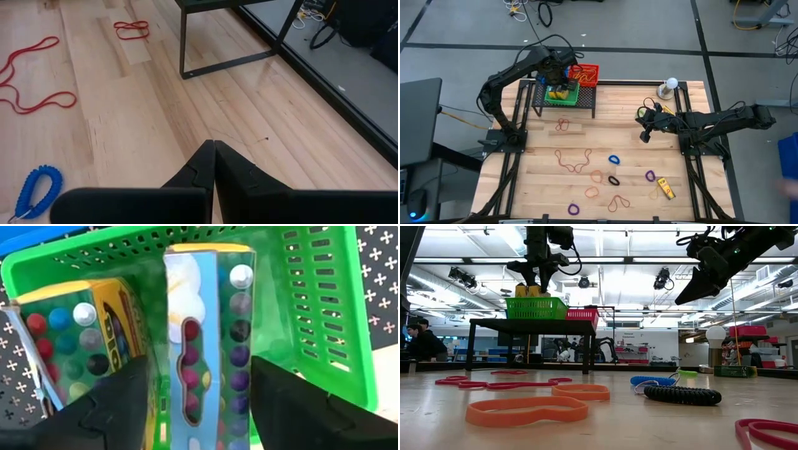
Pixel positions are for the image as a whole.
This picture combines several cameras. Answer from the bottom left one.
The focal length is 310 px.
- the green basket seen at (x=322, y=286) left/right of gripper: right
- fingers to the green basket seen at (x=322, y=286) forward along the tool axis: 0.05 meters
